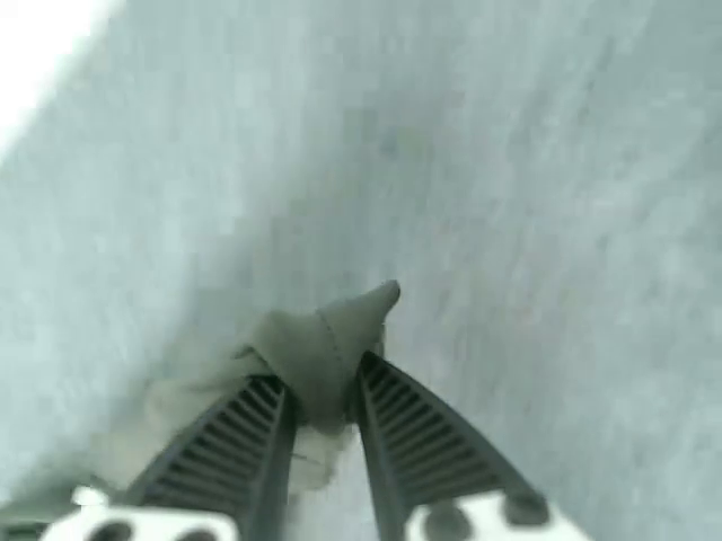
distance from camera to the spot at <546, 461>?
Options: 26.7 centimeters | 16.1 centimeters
26.7 centimeters
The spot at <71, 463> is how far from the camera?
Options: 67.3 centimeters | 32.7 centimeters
32.7 centimeters
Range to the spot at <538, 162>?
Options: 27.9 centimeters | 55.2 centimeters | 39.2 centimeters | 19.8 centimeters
27.9 centimeters
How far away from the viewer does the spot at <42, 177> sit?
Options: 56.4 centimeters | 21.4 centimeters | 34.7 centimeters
34.7 centimeters
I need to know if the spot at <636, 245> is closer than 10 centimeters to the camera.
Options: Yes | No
No
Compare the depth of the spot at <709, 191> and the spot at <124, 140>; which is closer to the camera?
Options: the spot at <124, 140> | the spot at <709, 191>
the spot at <709, 191>
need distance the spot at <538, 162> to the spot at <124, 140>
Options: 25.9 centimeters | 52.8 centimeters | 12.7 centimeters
25.9 centimeters
